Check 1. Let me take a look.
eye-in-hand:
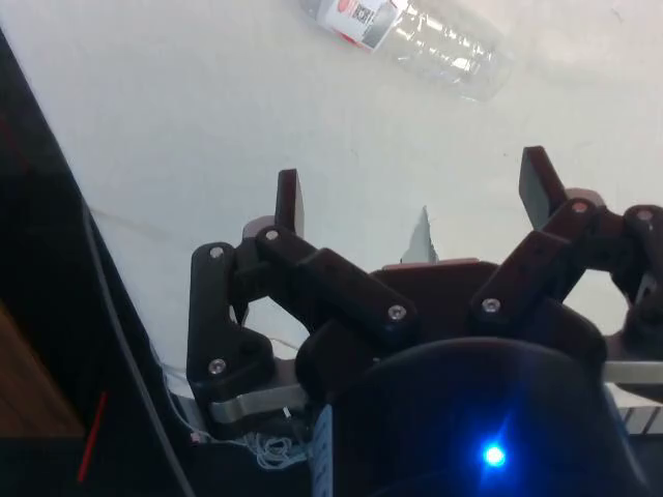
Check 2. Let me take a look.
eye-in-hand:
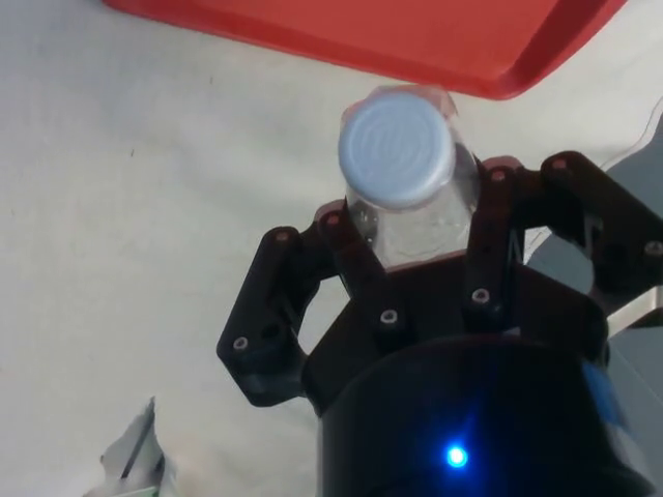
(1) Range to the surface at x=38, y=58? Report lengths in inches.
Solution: 12.9
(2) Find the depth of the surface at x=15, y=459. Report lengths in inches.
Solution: 23.2
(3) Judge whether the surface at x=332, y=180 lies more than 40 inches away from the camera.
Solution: No.
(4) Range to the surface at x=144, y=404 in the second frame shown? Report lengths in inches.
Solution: 24.6
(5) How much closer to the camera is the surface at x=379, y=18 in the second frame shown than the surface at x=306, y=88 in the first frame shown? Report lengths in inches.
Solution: 7.0
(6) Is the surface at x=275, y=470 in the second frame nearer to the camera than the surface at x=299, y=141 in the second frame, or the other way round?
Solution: surface at x=299, y=141 in the second frame
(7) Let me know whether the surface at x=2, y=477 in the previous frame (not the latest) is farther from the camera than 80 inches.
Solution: No.
